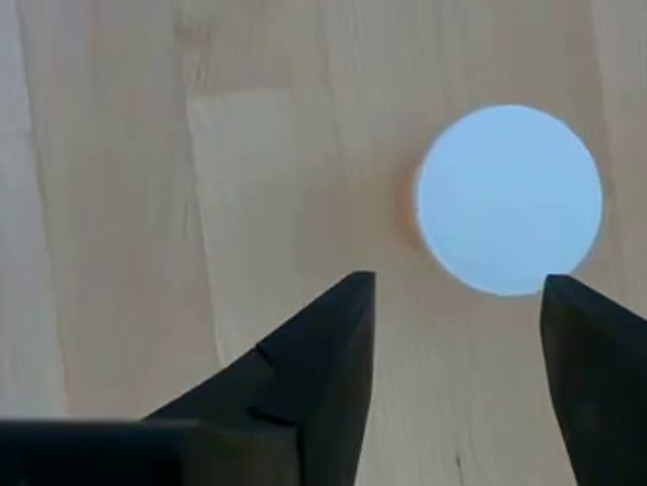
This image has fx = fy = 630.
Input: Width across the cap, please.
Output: 4.4 cm or so.
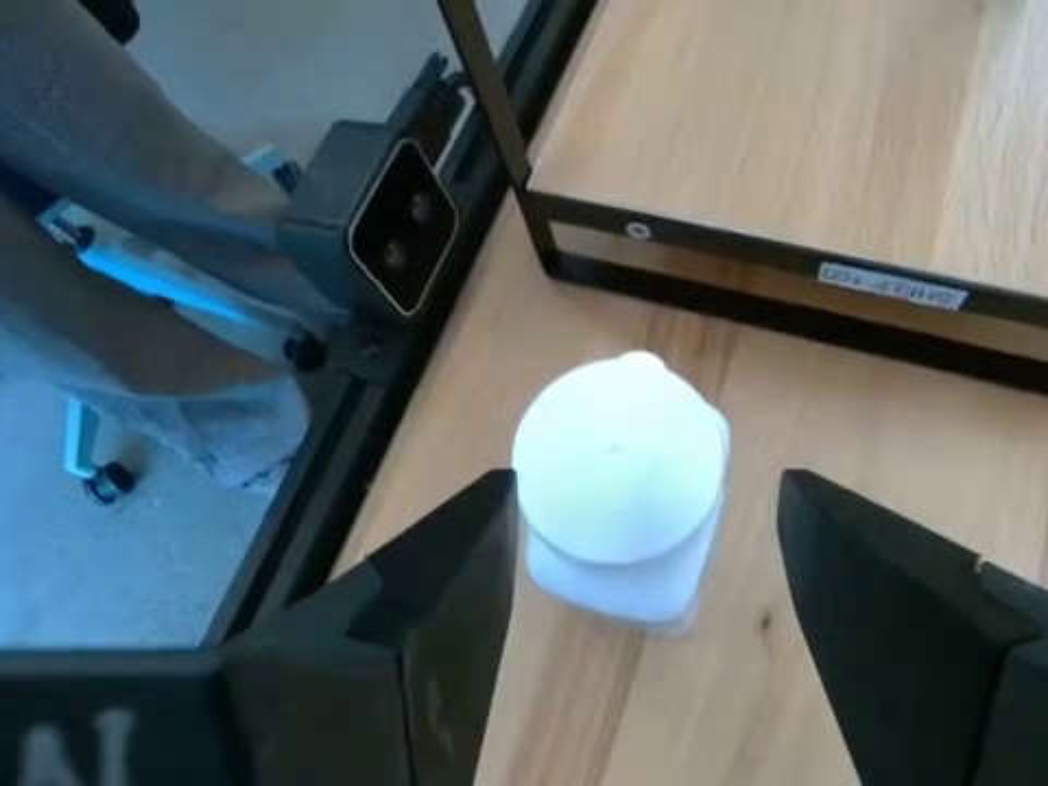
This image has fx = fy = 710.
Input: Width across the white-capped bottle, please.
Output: 3.9 cm or so.
